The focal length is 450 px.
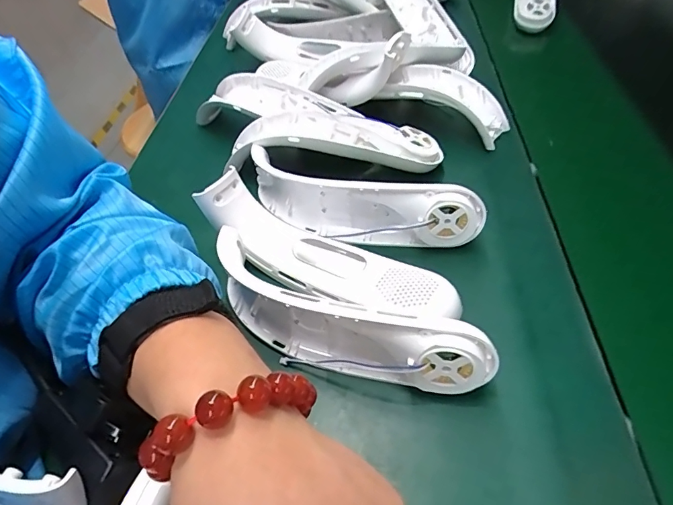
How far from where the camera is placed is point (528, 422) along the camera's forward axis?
257mm

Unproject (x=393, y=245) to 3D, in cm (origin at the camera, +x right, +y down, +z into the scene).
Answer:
(4.5, -0.6, 35.9)

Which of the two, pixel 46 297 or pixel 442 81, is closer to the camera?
pixel 46 297

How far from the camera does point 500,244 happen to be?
35.3 cm

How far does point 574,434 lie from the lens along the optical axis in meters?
0.249

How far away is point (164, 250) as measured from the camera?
24.6 cm

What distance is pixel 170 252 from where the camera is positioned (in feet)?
0.810

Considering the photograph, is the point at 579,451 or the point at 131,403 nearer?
the point at 131,403

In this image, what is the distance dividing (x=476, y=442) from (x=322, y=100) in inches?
13.11

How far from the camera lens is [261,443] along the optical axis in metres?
0.171

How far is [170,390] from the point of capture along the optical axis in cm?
18.2

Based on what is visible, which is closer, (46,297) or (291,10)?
(46,297)

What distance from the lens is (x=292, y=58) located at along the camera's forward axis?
0.532 m

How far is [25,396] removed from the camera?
0.815ft

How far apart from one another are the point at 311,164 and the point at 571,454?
0.304 metres

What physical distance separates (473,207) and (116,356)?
0.811 feet

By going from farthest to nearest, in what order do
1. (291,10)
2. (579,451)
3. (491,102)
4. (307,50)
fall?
(291,10) > (307,50) > (491,102) > (579,451)

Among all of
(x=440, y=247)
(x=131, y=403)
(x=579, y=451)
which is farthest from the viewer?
(x=440, y=247)

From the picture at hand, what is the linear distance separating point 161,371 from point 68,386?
3.75 inches

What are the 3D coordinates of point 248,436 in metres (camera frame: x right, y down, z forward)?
(-0.034, 0.071, 0.172)

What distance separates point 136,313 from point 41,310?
72 millimetres

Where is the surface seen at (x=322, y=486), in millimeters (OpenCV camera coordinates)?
(-5, 88, 168)

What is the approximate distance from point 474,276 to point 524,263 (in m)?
0.038
